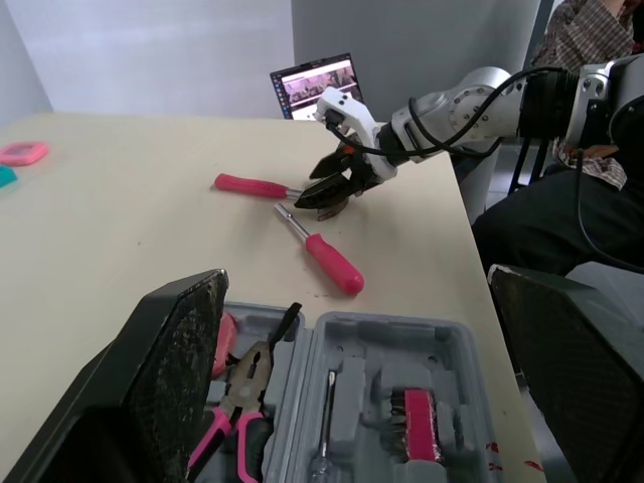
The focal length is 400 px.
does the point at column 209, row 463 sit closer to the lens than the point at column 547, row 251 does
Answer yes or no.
Yes.
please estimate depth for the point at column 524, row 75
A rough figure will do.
The camera is 13 inches from the point at column 524, row 75.
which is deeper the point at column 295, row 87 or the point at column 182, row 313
The farther one is the point at column 295, row 87.
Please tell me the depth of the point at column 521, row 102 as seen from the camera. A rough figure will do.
About 13 inches from the camera.
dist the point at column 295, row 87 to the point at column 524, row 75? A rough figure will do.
Best guess: 25 inches.
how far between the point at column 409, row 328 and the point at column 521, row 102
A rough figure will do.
I get 8 inches.
